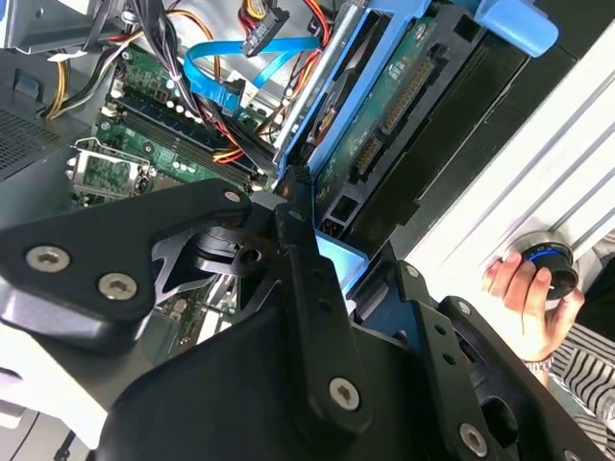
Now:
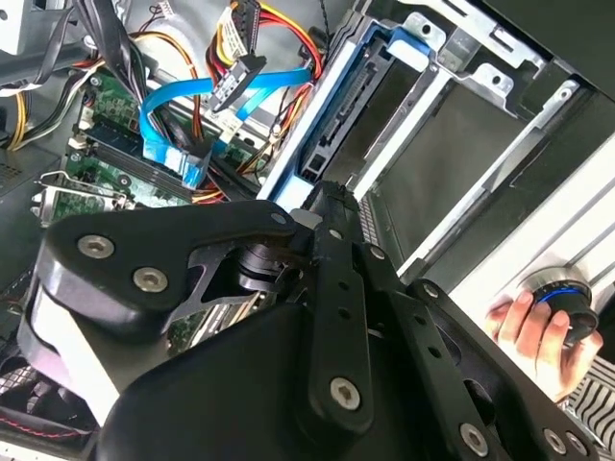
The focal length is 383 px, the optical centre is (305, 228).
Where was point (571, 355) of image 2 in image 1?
[555, 313]
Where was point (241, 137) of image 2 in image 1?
[254, 108]
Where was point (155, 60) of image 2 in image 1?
[178, 38]
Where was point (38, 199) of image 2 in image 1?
[73, 163]
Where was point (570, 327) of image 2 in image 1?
[552, 286]
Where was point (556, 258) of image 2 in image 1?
[541, 224]
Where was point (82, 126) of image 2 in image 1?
[114, 94]
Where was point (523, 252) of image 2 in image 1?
[510, 216]
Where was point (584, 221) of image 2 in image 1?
[565, 187]
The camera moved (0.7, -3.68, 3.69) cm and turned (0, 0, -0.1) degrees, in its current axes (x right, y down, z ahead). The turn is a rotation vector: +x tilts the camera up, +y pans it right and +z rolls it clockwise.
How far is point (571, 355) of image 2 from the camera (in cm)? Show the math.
Match in image 1: (555, 313)
Lens distortion: small
With the camera's turn undone = (555, 313) rotated by (0, 0, 0.1) degrees = (555, 313)
Disparity in y = 313 − 355 = -42 px
Pixels from centre = 313 − 228 = 85 px
Depth = (focal length × move down − pixels from centre × move ahead) / disparity = (383 × (-3.68) − 85 × 3.69) / (-42) = (-1409.44 − 313.65) / (-42) = -1723.09 / (-42) = 41.0 cm
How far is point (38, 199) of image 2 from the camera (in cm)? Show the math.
Match in image 1: (73, 163)
Lens distortion: small
With the camera's turn undone = (73, 163) rotated by (0, 0, 0.1) degrees = (73, 163)
Disparity in y = 163 − 199 = -36 px
Pixels from centre = 163 − 228 = -65 px
Depth = (focal length × move down − pixels from centre × move ahead) / disparity = (383 × (-3.68) − (-65) × 3.69) / (-36) = (-1409.44 − (-239.85)) / (-36) = -1169.59 / (-36) = 32.5 cm
